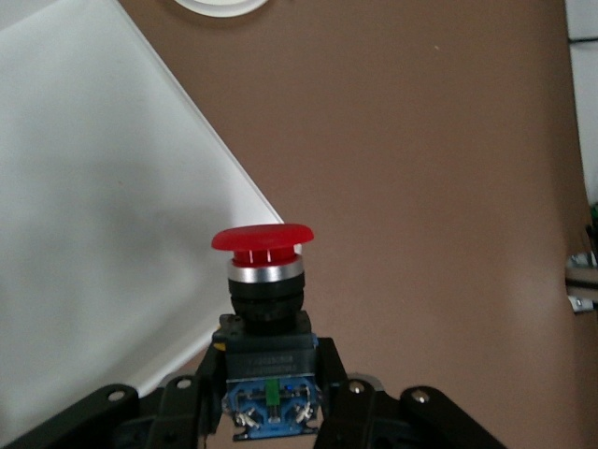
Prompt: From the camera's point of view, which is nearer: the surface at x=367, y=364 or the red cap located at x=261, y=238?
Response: the red cap located at x=261, y=238

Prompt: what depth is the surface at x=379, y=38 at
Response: 43.8cm

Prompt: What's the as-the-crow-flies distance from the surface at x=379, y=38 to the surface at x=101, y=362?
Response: 44.3cm

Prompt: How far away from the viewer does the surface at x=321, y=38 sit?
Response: 42.7cm

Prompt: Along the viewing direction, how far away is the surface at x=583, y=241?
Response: 47.9cm

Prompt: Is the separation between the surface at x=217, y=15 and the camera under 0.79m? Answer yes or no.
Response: yes

